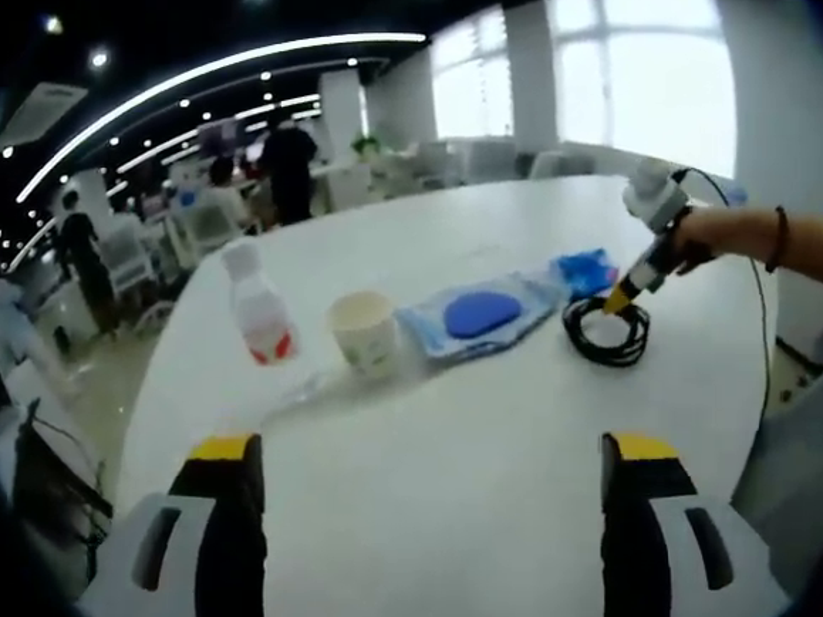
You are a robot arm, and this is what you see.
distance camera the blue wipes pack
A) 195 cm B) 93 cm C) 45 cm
C

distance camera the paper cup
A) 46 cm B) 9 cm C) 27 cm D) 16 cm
C

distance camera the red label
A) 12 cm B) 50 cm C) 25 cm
C

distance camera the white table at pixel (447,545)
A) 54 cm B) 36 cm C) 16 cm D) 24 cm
C

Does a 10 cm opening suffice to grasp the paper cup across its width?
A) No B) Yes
B

